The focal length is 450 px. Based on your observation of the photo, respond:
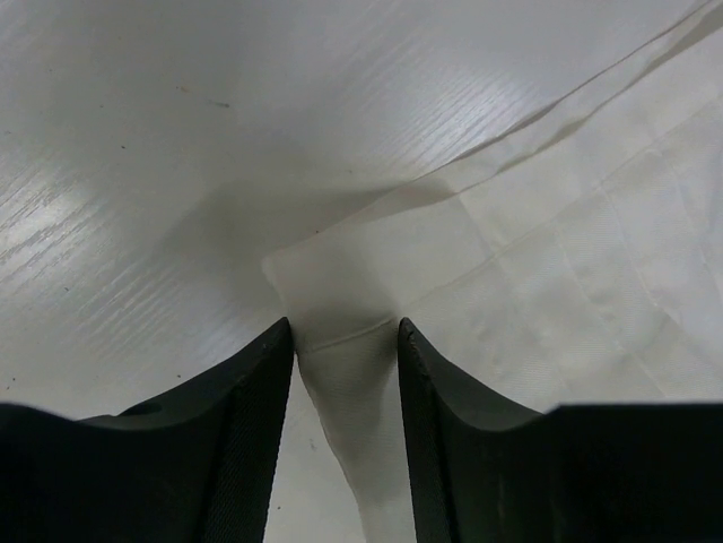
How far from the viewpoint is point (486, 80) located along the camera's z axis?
17.9 centimetres

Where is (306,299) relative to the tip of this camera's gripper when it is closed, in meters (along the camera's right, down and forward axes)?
(-0.015, -0.008, 0.021)

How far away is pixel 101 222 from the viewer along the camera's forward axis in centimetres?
14.6

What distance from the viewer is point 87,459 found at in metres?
0.042

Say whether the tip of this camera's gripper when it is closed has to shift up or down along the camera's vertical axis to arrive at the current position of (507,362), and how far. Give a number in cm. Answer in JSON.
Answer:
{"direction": "down", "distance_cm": 2.5}

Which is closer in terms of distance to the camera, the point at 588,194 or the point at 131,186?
the point at 131,186

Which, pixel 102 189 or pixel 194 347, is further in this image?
pixel 194 347

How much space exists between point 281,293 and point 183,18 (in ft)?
0.320

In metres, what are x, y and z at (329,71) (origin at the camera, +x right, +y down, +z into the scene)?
(-0.011, -0.071, 0.155)

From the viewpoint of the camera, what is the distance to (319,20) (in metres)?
0.147

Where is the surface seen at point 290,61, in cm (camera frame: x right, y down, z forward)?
(-2.4, -7.2, 14.9)

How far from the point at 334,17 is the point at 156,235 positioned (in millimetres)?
97

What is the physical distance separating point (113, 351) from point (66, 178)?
0.212ft

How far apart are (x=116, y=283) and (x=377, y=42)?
126mm

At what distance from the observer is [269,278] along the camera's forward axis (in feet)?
0.580

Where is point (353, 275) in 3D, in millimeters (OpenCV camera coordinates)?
(-3, 0, 175)

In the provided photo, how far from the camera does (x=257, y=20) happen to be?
0.461 ft

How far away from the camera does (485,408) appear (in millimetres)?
75

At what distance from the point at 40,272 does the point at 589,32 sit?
0.233 m

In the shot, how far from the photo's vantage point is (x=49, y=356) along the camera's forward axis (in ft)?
0.514

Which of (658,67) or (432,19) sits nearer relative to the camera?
(432,19)

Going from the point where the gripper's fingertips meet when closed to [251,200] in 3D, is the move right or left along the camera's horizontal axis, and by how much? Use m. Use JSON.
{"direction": "left", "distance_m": 0.034}

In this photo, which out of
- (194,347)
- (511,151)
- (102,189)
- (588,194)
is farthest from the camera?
(588,194)

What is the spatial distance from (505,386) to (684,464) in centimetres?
19.2

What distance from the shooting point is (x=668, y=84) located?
0.685 ft

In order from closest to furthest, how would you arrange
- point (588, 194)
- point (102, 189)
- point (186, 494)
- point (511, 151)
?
1. point (186, 494)
2. point (102, 189)
3. point (511, 151)
4. point (588, 194)

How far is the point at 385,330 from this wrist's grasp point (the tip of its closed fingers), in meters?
0.033
